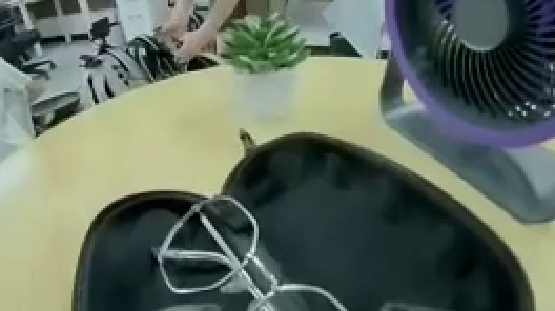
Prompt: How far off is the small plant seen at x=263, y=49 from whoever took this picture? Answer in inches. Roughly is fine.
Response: about 9in

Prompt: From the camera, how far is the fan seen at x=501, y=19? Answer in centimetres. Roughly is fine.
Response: about 14cm

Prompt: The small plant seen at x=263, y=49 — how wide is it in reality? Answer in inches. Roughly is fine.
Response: about 3in

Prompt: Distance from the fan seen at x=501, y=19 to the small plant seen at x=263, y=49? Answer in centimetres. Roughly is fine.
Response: about 16cm

